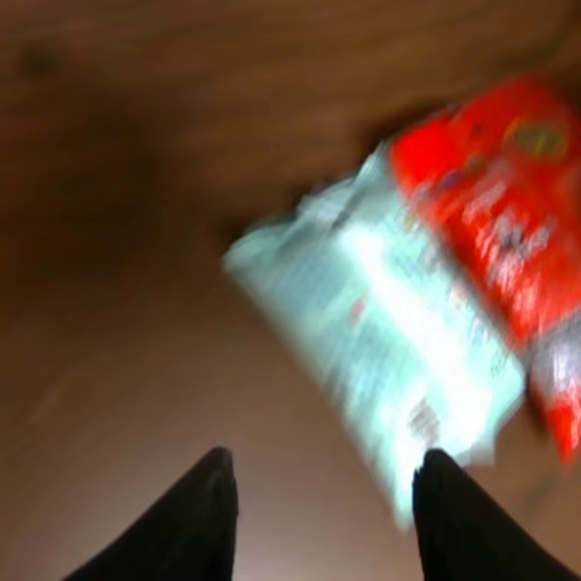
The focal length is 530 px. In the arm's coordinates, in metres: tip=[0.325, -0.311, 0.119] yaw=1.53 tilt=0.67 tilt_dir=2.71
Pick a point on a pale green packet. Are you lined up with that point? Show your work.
Pale green packet: pixel (346, 273)
Spot straight below the gripper: (226, 418)
Offset right in the picture: about 0.044 m
Offset up in the picture: about 0.060 m
Picture right, in the arm's axes = (cos(yaw), sin(yaw)) = (cos(1.53), sin(1.53)) = (0.041, 0.999)
Picture up, in the arm's axes = (-sin(yaw), cos(yaw)) = (-0.999, 0.041)
Move = offset right * picture right + offset up * picture up = 0.044 * (0.041, 0.999) + 0.060 * (-0.999, 0.041) = (-0.058, 0.046) m
Target = tip + move = (0.325, -0.311) + (-0.058, 0.046) = (0.267, -0.265) m
Distance to move = sqrt((-0.058)^2 + 0.046^2) = 0.074 m
Lined up (within 0.02 m)? 0.074 >= 0.02, so no
